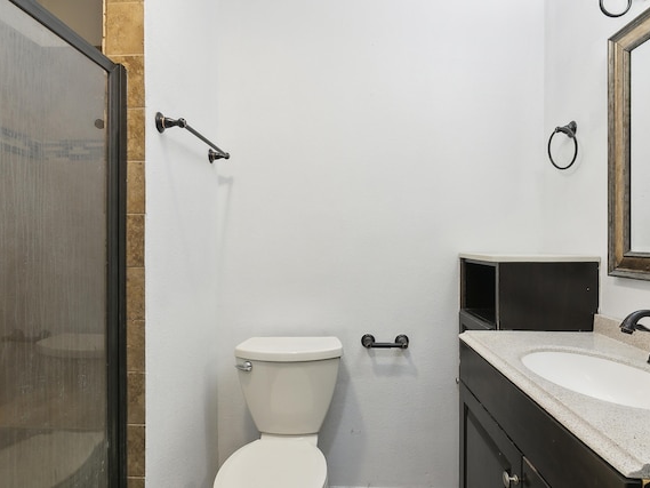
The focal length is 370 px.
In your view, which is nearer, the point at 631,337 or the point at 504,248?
the point at 631,337

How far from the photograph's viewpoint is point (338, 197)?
1672mm

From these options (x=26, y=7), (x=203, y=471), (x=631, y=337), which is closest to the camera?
(x=26, y=7)

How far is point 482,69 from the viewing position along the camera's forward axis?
1646mm

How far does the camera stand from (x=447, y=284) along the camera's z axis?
1656mm

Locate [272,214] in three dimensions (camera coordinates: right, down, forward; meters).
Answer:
(-0.24, -0.13, 1.69)

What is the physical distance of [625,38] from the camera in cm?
116

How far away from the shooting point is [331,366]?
149cm

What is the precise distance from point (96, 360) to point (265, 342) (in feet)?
2.25

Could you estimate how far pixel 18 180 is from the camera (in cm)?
73

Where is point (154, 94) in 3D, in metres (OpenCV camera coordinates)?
(-0.52, -0.46, 1.15)

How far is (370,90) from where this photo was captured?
166cm

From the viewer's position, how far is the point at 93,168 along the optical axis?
0.97m

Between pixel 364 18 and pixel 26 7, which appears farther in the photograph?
pixel 364 18

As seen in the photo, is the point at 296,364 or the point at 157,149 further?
the point at 296,364

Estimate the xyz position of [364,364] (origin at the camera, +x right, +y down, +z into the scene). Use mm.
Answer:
(179, 536, 1668)

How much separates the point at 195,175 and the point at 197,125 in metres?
0.20

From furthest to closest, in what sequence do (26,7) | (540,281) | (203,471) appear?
(203,471) > (540,281) > (26,7)

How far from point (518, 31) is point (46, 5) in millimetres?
1909

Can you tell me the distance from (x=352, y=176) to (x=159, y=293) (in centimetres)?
93

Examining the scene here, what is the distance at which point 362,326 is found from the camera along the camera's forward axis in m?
1.67

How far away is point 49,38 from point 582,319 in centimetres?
171

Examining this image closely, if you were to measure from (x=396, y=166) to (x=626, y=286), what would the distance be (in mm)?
926
